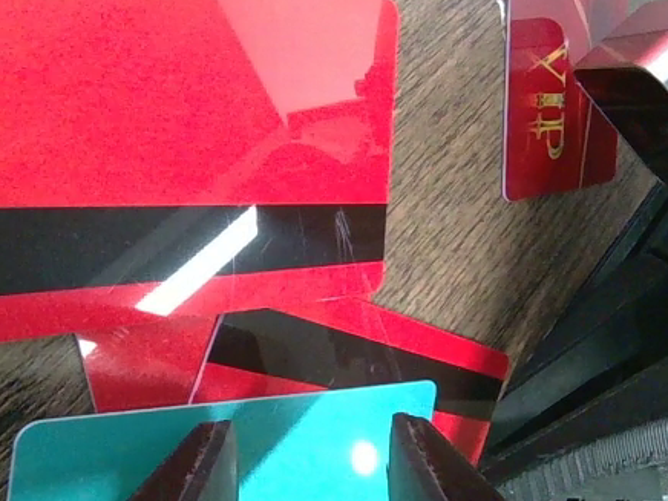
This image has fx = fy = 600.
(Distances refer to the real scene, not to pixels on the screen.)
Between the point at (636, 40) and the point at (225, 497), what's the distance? 4.7 inches
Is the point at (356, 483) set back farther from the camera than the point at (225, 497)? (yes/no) Yes
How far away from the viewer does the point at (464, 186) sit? 5.2 inches
